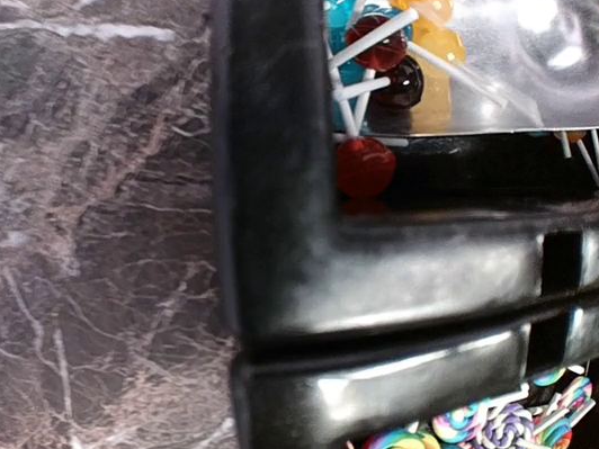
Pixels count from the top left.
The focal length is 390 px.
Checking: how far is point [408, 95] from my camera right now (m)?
I'd say 0.097 m.
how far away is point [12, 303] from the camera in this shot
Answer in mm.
Approximately 128 mm.
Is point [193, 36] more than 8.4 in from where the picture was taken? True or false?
false
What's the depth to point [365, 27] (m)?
The depth is 0.089 m.
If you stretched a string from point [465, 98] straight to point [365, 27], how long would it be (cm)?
3.8 cm or so.
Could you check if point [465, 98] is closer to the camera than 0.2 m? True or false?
true
